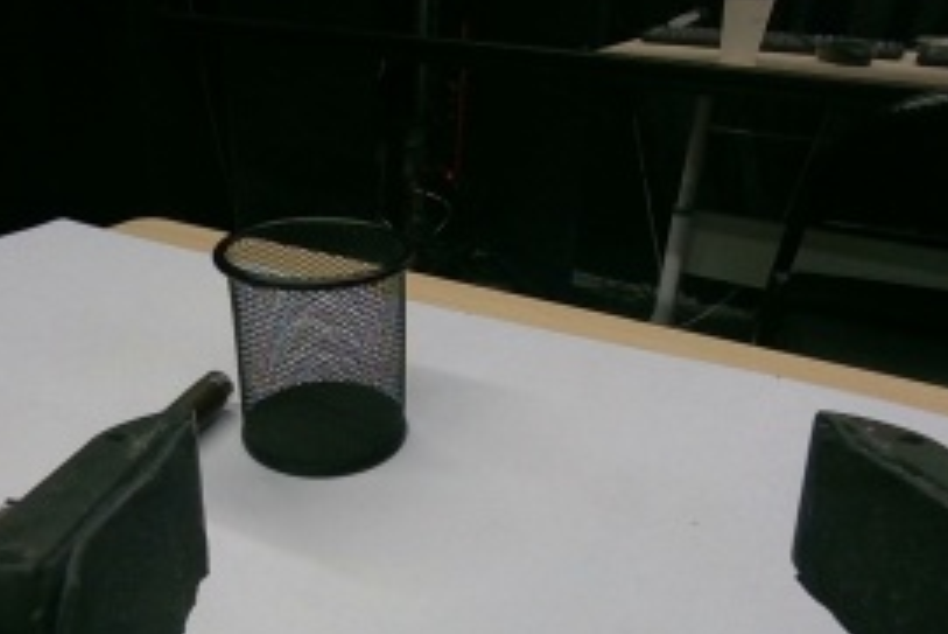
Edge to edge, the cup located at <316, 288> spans 7 centimeters.
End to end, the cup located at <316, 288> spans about 13 centimeters.
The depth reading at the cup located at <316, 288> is 31 centimeters.
